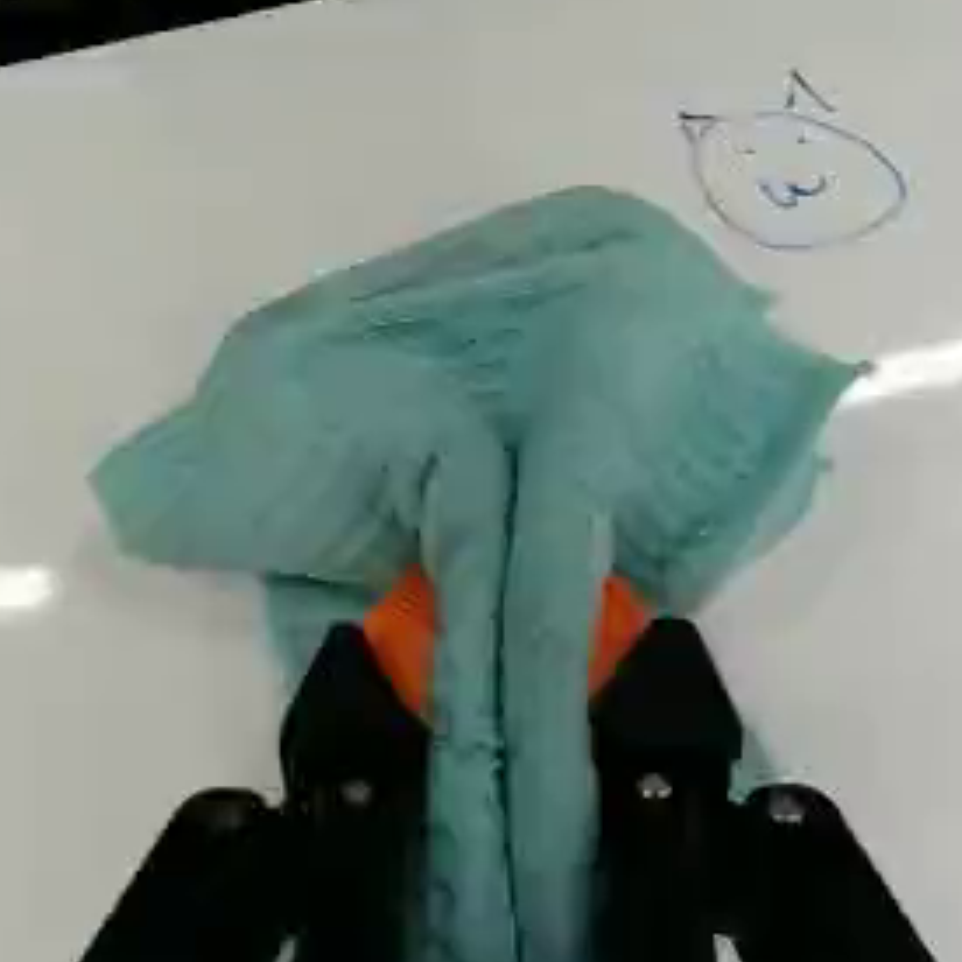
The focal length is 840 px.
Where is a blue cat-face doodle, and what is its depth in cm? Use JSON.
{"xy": [795, 180], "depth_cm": 26.0}
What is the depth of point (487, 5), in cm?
28.8
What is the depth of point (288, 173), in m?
0.262
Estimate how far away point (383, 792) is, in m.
0.123
